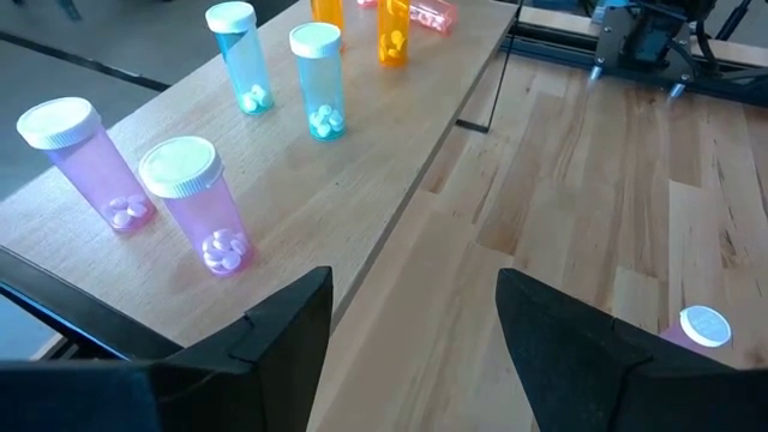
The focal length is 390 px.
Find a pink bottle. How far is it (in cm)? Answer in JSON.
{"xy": [60, 126], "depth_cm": 15.1}
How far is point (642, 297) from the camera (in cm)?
33.7
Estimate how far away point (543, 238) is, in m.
0.378
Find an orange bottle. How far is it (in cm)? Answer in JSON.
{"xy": [388, 30], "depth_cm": 27.9}
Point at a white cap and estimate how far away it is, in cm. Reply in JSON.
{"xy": [180, 167], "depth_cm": 13.6}
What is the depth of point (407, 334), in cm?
31.6
